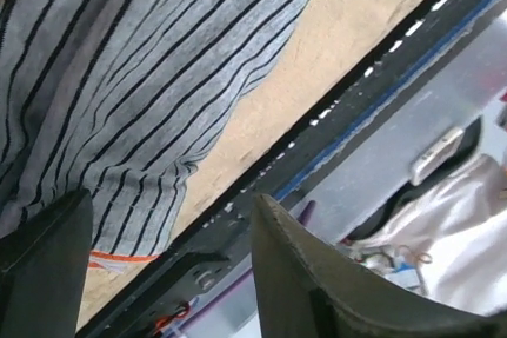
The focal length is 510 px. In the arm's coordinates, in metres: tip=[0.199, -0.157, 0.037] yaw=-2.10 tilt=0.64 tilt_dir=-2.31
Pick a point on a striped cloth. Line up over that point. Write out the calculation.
Striped cloth: pixel (141, 26)
Where the gripper would land: (137, 157)
Gap right in the picture ~ 0.007 m
Gap up in the picture ~ 0.051 m
Picture right, in the arm's axes = (cos(yaw), sin(yaw)) = (cos(-2.10), sin(-2.10)) = (-0.505, -0.863)
Picture up, in the arm's axes = (-sin(yaw), cos(yaw)) = (0.863, -0.505)
Move = gap right * picture right + gap up * picture up = 0.007 * (-0.505, -0.863) + 0.051 * (0.863, -0.505) = (0.040, -0.032) m
New position = tip + move = (0.199, -0.157) + (0.040, -0.032) = (0.239, -0.189) m
Distance to move = sqrt(0.040**2 + (-0.032)**2) = 0.051 m
Lined up before the move (within 0.02 m)? 0.051 >= 0.02, so no
